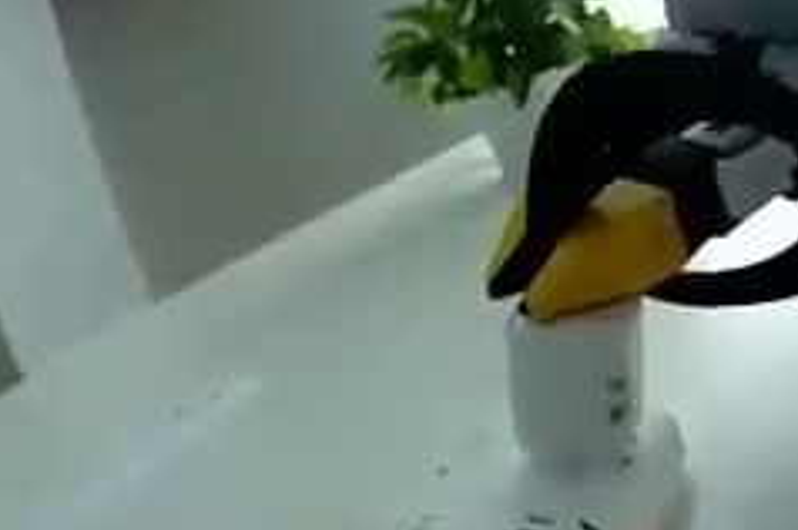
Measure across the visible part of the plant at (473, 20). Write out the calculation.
True size ≈ 31.0 cm
Edge pixels: (394, 28), (605, 9)
Apparent size = √((605 − 394)² + (28 − 9)²) = 212 px
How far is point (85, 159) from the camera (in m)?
2.903
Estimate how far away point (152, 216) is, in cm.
347.8
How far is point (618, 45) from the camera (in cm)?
94.7
